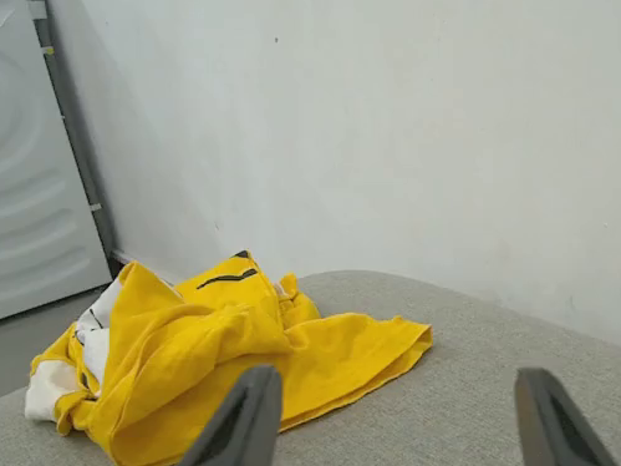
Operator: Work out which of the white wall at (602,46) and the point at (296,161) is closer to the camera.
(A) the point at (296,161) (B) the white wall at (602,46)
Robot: B
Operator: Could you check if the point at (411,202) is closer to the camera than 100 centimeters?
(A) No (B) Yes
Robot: B
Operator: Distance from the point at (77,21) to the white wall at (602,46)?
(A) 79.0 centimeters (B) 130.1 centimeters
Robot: B
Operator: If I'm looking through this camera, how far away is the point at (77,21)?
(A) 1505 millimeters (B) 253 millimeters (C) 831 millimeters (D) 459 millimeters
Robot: A
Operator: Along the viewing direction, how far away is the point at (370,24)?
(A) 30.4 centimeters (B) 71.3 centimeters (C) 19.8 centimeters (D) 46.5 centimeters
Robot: B
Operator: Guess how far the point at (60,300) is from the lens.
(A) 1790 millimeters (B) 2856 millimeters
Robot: A
